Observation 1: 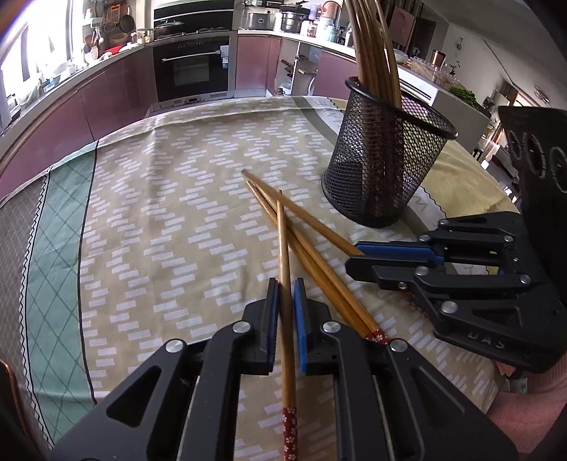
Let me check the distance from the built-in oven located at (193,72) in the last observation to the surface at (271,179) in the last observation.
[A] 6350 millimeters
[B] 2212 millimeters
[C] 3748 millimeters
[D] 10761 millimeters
B
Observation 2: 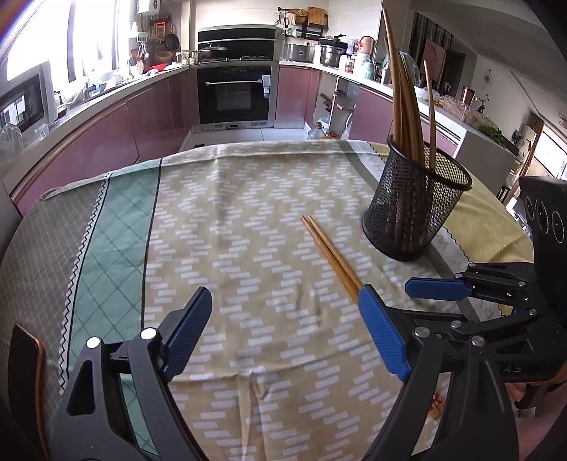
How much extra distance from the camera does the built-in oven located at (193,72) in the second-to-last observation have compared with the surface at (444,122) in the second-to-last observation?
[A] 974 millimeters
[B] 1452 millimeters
B
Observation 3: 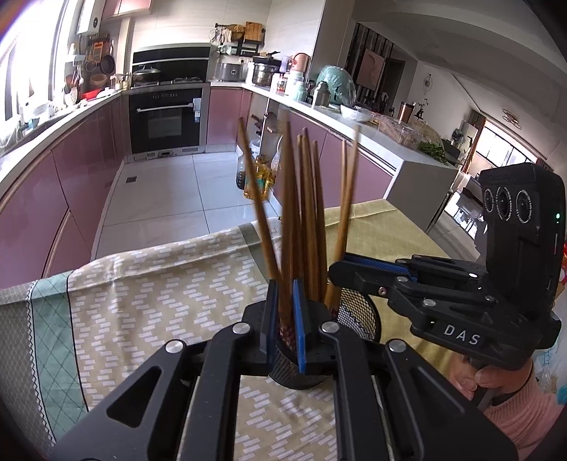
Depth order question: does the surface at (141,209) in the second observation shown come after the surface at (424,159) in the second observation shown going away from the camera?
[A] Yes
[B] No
A
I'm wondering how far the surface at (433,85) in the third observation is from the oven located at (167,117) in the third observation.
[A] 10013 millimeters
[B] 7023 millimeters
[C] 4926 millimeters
C
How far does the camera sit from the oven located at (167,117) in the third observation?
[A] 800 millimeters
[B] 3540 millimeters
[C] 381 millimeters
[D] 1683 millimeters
D
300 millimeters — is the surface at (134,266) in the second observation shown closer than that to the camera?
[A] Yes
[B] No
A
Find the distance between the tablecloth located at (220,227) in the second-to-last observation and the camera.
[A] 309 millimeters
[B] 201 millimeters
B
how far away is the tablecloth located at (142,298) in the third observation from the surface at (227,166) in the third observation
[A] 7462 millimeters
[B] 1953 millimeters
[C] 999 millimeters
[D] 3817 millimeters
B
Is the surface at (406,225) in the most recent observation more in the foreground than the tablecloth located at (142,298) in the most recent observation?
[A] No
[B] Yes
A
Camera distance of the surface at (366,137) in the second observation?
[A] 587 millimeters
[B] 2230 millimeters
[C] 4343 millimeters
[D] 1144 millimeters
D
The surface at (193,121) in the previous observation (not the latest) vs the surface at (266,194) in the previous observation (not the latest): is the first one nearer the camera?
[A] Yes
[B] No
B
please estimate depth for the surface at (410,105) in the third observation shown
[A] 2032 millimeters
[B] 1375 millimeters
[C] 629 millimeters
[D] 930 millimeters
D
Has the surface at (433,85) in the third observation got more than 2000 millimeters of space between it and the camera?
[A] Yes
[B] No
A
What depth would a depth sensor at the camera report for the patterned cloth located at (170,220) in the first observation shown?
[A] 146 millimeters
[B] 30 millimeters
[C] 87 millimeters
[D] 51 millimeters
A
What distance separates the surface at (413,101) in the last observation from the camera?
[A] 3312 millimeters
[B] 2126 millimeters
A
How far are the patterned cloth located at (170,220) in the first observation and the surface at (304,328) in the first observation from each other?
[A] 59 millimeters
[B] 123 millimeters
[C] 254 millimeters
B
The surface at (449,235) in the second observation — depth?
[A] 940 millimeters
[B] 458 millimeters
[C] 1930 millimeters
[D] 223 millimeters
D
